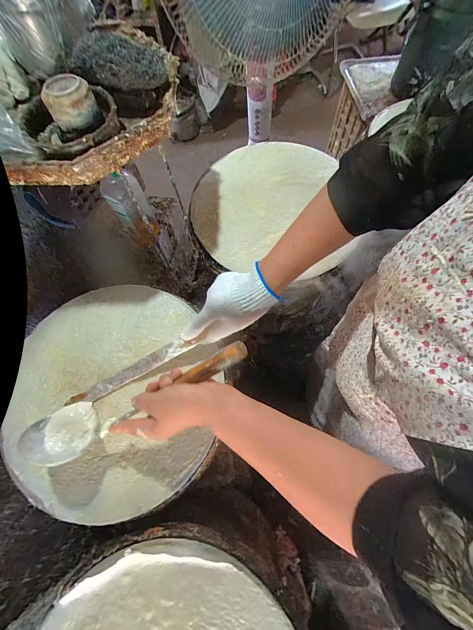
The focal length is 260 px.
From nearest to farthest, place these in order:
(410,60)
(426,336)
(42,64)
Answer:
(426,336) < (42,64) < (410,60)

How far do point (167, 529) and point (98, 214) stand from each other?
717mm

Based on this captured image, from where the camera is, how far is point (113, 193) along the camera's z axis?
0.60 m

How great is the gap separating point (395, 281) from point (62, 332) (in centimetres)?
54.3

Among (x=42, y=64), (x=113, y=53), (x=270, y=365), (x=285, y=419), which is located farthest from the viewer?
(x=270, y=365)

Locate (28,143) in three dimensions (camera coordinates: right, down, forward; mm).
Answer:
(-296, -244, 371)

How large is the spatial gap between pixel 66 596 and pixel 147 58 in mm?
795

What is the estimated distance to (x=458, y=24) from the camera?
666mm

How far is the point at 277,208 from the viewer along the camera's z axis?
57.2cm

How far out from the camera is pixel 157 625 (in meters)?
0.35

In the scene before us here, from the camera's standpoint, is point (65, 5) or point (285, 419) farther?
point (65, 5)

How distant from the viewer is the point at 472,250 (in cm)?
18.8

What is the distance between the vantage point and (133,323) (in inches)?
19.45

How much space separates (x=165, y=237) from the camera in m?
0.78

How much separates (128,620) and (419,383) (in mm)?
481

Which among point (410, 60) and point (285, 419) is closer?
point (285, 419)

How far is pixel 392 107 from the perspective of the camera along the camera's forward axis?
695 millimetres

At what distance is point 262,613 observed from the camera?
352 millimetres

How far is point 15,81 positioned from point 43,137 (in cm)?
13.5

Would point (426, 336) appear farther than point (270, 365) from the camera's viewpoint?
No

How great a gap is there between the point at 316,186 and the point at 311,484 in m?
0.59

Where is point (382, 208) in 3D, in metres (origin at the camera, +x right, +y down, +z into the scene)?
(0.175, -0.128, 0.313)

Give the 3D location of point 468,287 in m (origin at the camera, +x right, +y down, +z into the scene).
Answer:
(0.170, -0.020, 0.191)
